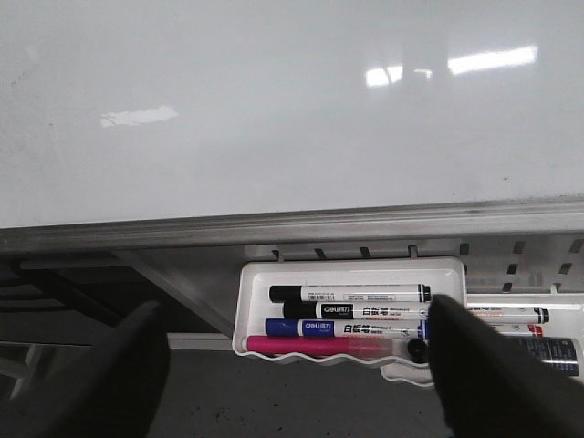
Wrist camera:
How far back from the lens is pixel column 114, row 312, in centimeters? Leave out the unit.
61.4
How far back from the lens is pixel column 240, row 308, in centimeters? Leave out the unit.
41.9
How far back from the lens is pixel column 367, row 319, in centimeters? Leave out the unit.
38.8
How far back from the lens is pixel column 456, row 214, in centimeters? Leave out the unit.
23.8
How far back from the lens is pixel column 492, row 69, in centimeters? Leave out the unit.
21.3
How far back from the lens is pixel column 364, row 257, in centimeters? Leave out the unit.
39.9
